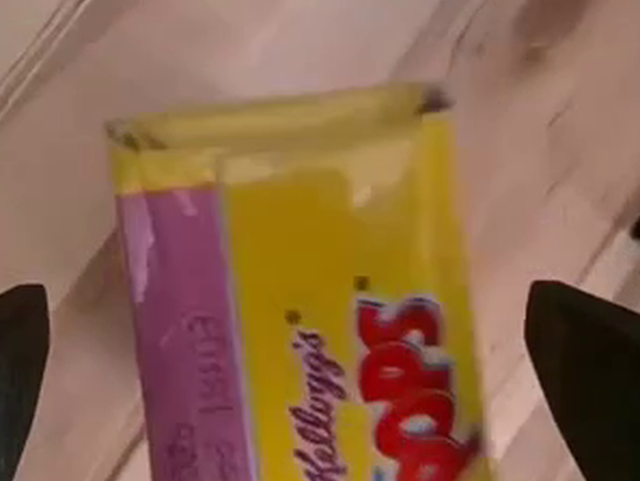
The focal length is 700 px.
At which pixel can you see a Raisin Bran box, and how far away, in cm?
I don't see any Raisin Bran box in this image.
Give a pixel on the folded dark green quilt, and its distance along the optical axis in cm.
The camera can't see the folded dark green quilt from here.
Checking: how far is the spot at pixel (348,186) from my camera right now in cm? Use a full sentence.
The camera's distance to the spot at pixel (348,186) comes out to 7.9 cm.
